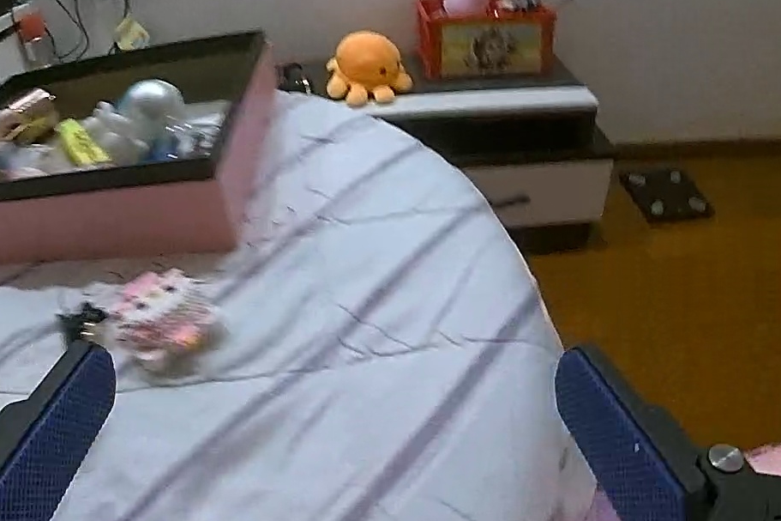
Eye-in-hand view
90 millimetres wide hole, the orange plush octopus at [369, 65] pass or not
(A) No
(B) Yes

A

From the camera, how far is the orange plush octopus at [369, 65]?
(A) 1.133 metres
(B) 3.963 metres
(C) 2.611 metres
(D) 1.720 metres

A

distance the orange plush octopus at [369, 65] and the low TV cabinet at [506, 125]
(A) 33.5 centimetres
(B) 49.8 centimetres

A

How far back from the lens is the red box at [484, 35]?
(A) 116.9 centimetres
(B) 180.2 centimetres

A

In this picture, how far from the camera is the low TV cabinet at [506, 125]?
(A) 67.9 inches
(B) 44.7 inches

B

